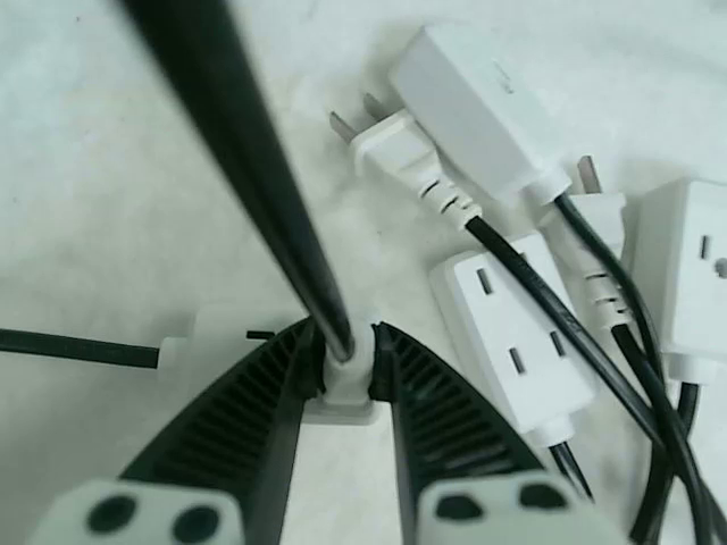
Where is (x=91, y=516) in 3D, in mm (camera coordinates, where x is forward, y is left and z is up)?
(71, 39, -34)

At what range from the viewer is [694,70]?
0.151 metres

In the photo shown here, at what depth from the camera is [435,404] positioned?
102 millimetres

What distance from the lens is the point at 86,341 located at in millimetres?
128

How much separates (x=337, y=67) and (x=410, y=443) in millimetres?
101

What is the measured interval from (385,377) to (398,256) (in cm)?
3.5

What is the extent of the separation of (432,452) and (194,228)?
8.4 centimetres

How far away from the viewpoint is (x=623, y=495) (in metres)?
0.140

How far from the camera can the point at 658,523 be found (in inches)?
5.32

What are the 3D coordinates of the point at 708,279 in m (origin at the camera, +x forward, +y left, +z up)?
(0.143, -0.093, -0.002)

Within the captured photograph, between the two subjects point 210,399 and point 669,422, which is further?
point 669,422

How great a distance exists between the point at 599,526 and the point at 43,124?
151 mm

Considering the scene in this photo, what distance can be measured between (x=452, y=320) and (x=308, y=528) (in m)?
0.064

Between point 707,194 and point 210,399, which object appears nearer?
point 210,399

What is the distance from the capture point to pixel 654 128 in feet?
0.481

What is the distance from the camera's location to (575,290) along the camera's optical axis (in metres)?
0.147

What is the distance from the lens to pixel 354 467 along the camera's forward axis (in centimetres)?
13.3

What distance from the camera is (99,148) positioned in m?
0.134

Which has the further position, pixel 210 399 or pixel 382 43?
pixel 382 43

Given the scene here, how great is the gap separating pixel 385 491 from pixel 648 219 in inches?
4.12

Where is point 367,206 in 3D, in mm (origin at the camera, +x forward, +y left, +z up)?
(139, 2, 18)
